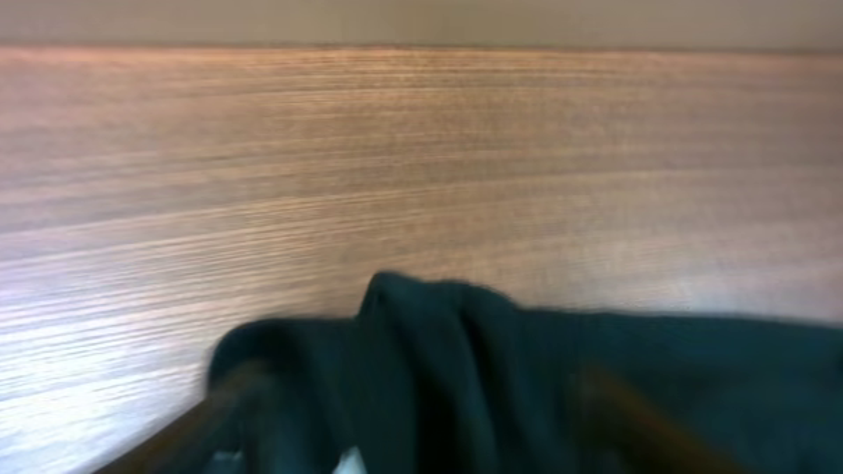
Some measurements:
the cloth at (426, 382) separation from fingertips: 11.8cm
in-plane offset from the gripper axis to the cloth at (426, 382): right 0.1cm; down 8.4cm
